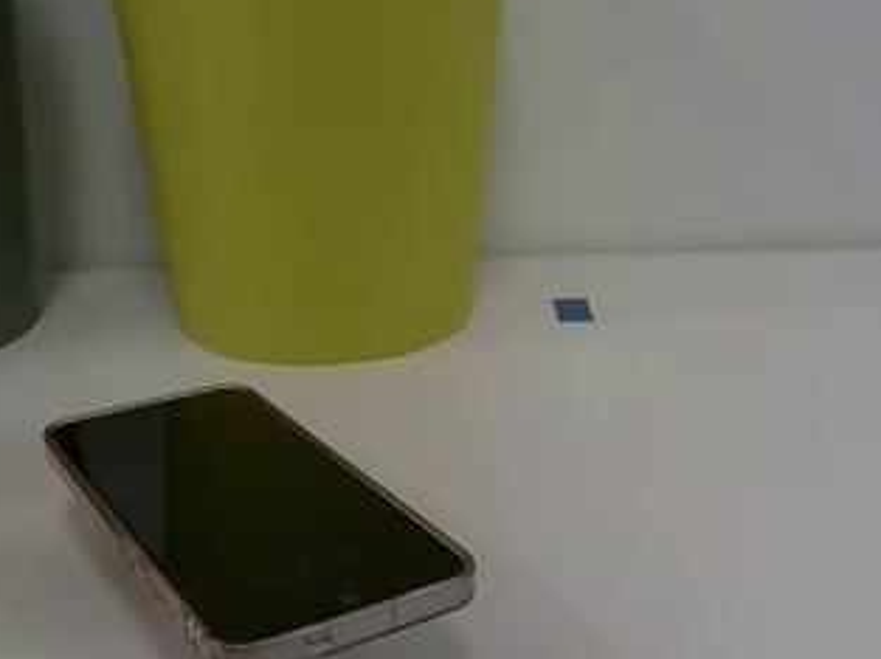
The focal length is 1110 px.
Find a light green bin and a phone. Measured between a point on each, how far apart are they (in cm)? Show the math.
Light green bin: at (311, 66), depth ≈ 46.7 cm
Phone: at (254, 539), depth ≈ 31.7 cm
Gap across the image ≈ 19.4 cm
Depth gap = 46.7 - 31.7 = 15.0 cm
Total distance = √(gap across the image² + depth gap²) = √(19.4² + 15.0²) = 24.5 cm
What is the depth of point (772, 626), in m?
0.337
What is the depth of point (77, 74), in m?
0.635
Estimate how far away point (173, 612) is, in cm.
29.0
